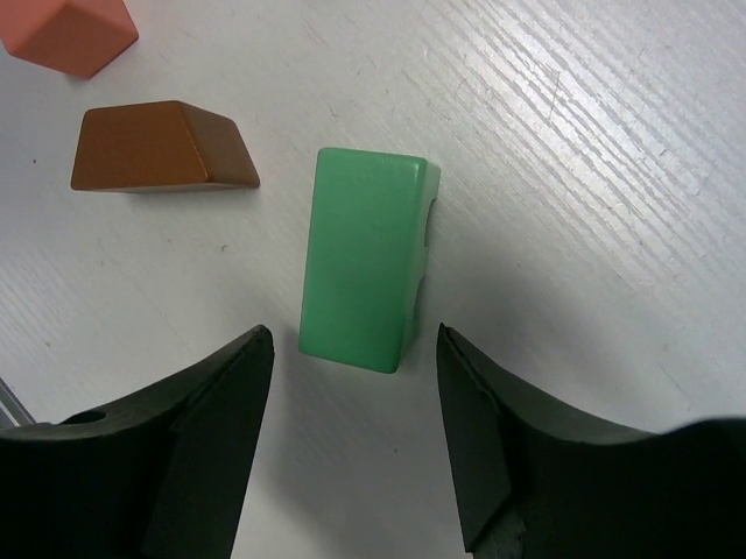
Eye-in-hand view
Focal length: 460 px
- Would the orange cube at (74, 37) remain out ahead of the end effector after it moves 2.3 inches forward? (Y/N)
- Y
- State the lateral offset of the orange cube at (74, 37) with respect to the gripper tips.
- It comes to 9.4 centimetres to the left.
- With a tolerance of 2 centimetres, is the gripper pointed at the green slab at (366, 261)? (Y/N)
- N
